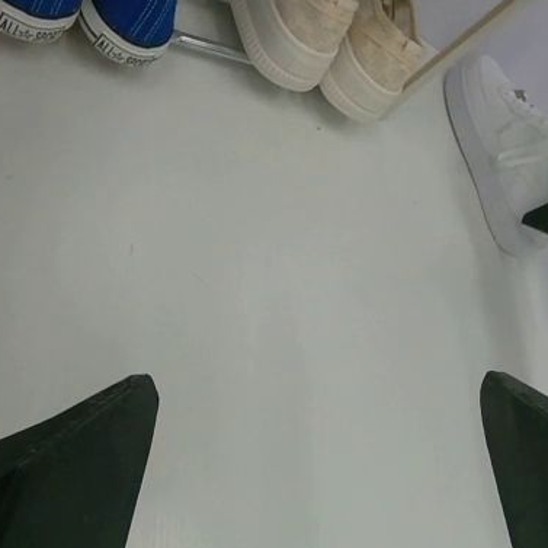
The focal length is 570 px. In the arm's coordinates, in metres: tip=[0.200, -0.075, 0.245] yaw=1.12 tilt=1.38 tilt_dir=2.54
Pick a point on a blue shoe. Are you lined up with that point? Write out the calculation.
Blue shoe: pixel (128, 7)
Going straight down, the gripper lands at: (63, 495)
Offset right in the image ~ -0.038 m, after correcting for the viewing angle (in raw pixels, the point is right of the landing spot)
Offset up in the image ~ 0.293 m
Image right, in the arm's axes = (cos(yaw), sin(yaw)) = (cos(1.12), sin(1.12)) = (0.436, 0.900)
Image up, in the arm's axes = (-sin(yaw), cos(yaw)) = (-0.900, 0.436)
Move = offset right * image right + offset up * image up = -0.038 * (0.436, 0.900) + 0.293 * (-0.900, 0.436) = (-0.280, 0.094) m
New position = tip + move = (0.200, -0.075) + (-0.280, 0.094) = (-0.080, 0.019) m
Distance to move = sqrt((-0.280)**2 + 0.094**2) = 0.295 m
Lined up (within 0.02 m)? 0.295 >= 0.02, so no
